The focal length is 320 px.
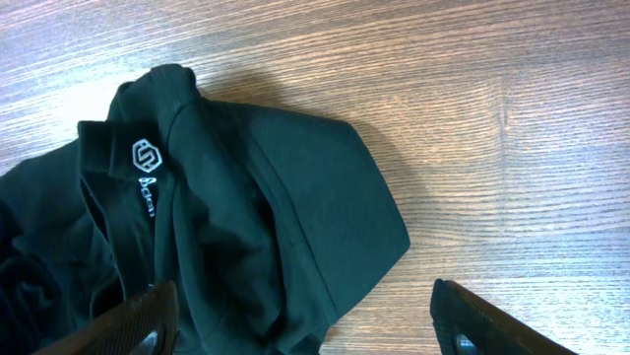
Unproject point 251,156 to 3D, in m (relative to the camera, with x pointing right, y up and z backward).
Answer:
(-0.037, 0.012, -0.195)

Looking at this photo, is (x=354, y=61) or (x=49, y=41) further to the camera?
(x=49, y=41)

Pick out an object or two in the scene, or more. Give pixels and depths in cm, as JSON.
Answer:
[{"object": "small white logo", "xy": [148, 156], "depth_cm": 18.6}, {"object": "black shirt", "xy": [246, 217], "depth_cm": 19.0}]

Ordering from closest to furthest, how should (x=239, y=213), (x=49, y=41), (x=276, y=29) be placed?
1. (x=239, y=213)
2. (x=276, y=29)
3. (x=49, y=41)

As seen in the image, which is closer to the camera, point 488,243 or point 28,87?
point 488,243

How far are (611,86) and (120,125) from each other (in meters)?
0.29

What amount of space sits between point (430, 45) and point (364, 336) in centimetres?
20.2

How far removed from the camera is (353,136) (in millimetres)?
200

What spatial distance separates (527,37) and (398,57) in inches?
2.97

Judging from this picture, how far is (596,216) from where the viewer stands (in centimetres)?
19.4

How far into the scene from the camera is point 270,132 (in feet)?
0.65

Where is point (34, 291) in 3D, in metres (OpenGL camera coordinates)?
(-0.218, -0.091, -0.249)

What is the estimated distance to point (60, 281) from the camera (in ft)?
0.81

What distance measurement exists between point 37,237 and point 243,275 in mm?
181

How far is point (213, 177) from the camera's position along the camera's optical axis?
184mm

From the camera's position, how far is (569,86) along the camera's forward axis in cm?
18.9

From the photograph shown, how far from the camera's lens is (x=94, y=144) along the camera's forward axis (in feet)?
0.59

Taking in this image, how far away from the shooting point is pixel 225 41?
0.724 feet
